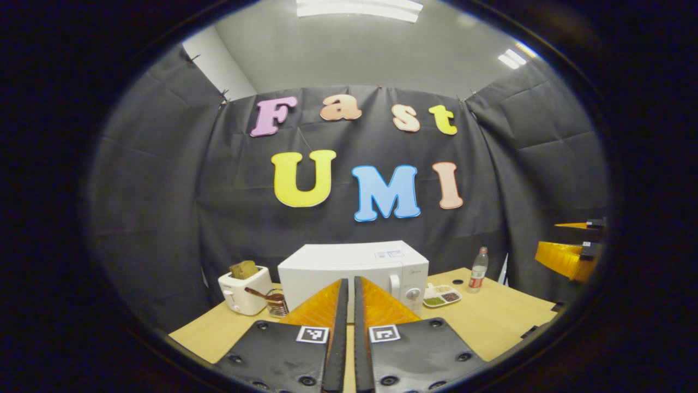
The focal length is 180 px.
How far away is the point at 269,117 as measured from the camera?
3.177ft

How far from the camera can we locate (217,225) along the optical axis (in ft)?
2.53

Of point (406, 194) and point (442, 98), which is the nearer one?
point (406, 194)

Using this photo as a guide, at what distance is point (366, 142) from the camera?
3.143ft

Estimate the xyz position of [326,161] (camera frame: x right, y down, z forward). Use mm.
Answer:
(-121, -234, 912)

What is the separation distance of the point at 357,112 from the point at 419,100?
0.54m

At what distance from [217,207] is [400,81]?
2.77m

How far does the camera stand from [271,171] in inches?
34.43

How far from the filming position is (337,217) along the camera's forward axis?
876mm

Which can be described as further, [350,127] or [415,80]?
[415,80]

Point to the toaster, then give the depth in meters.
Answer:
(244, 293), 0.444 meters

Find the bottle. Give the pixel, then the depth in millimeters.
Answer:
(478, 269), 508 millimeters

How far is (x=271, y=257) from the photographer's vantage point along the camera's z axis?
0.81 m

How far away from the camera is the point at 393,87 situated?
1.08 meters

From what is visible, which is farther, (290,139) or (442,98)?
(442,98)

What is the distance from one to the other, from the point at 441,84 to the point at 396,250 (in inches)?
105.77

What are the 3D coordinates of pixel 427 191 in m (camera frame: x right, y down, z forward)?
(0.455, -0.057, 0.930)

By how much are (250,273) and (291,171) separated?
610 mm

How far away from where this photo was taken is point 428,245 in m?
0.88
